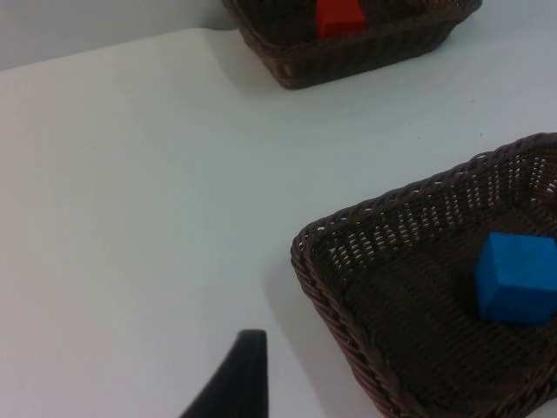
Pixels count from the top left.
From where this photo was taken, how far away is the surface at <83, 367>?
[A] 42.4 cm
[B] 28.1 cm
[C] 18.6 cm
A

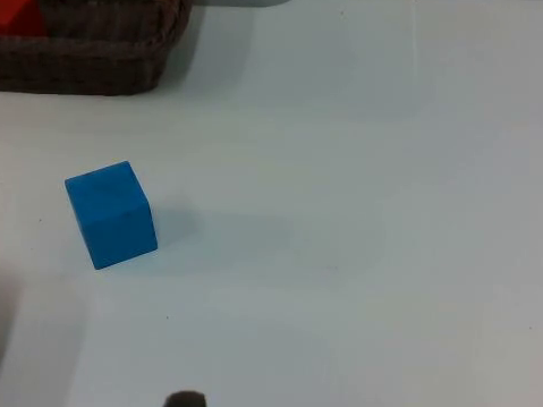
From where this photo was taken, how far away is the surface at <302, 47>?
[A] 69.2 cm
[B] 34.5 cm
A

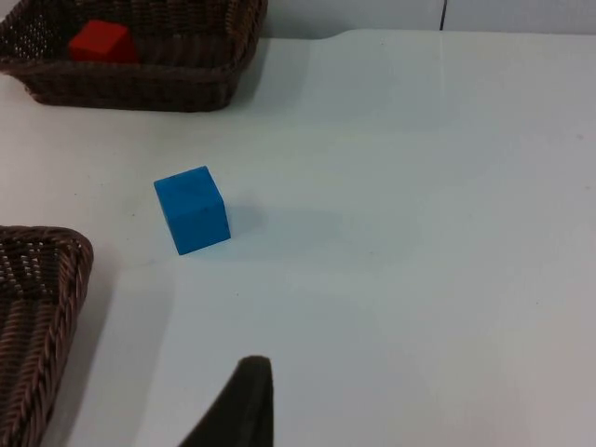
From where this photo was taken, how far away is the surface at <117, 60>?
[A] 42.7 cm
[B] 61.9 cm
B

